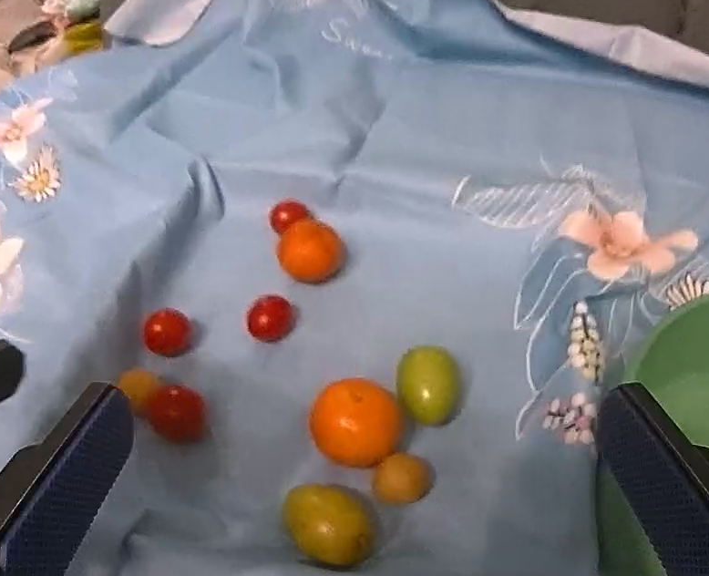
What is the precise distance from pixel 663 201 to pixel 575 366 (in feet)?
0.696

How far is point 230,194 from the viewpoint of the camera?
0.414 m

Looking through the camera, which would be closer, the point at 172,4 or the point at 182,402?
the point at 182,402

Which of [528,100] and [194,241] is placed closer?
[194,241]

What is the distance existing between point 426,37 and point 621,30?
0.725ft

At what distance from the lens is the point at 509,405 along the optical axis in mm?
303

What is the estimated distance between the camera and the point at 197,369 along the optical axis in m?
0.323

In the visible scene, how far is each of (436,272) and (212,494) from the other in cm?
19.9

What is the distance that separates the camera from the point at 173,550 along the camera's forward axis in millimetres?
225

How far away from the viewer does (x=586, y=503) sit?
226 mm

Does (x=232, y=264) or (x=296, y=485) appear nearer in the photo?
(x=296, y=485)

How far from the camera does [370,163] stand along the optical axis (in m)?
0.411

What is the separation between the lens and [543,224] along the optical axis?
1.218 feet

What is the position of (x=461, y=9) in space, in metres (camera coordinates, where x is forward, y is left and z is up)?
(0.537, -0.114, 0.294)

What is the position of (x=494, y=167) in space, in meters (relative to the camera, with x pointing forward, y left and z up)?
(0.437, -0.113, 0.096)

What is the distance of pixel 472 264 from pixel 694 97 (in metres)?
0.387

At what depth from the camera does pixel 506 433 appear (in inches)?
11.41
